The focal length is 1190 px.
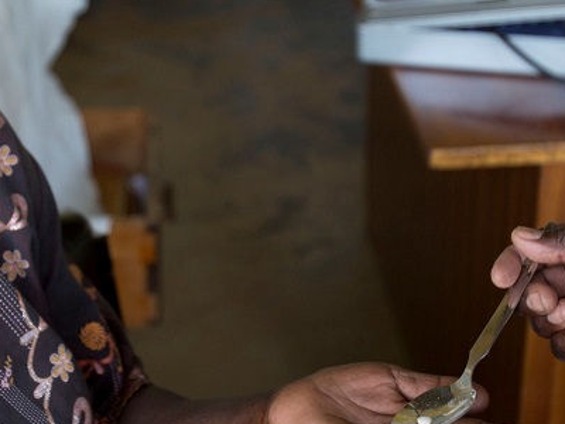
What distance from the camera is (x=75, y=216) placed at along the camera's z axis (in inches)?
60.8

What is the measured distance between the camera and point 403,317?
106 inches

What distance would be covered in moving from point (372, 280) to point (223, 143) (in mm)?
929

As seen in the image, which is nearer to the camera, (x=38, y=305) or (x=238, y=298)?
(x=38, y=305)

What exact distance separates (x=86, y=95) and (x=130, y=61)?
342 mm

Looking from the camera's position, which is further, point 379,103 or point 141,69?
point 141,69

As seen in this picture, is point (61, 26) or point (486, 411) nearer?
point (486, 411)

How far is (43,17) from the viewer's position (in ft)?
8.80

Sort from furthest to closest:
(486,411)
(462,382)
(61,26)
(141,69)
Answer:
(141,69) → (61,26) → (486,411) → (462,382)

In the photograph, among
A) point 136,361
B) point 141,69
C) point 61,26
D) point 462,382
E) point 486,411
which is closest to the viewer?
point 462,382

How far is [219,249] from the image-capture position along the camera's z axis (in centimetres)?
310

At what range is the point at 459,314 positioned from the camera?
2137 millimetres

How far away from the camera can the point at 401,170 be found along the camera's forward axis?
2647 millimetres

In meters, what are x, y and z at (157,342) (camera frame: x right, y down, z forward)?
(-0.28, 0.30, 2.70)

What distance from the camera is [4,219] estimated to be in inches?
47.6

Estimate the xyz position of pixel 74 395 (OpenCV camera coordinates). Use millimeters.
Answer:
(-212, 185, 1205)

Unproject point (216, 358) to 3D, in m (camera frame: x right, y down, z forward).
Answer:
(-0.15, 0.32, 2.65)

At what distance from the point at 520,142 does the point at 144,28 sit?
10.8ft

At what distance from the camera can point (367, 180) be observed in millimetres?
3100

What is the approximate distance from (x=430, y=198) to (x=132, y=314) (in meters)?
0.76

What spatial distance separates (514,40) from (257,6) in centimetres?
323

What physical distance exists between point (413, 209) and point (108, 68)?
2.04 metres

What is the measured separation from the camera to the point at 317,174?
3.49 meters
